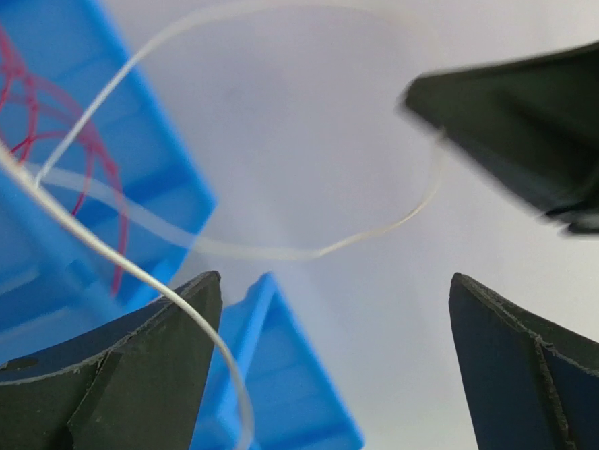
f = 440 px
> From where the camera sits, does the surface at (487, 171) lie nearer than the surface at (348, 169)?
yes
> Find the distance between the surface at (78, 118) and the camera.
about 11.5 inches
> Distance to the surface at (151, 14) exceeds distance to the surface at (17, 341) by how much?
about 7.5 inches
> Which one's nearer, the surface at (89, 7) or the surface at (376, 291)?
the surface at (89, 7)
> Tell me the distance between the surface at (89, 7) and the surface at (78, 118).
about 2.6 inches
